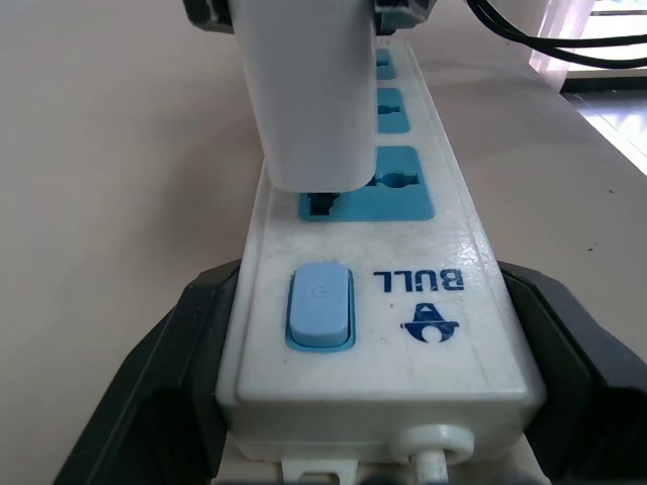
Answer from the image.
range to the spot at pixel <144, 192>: 15.3cm
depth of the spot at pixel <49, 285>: 12.1cm
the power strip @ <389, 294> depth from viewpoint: 8.1cm
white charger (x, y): <302, 90>
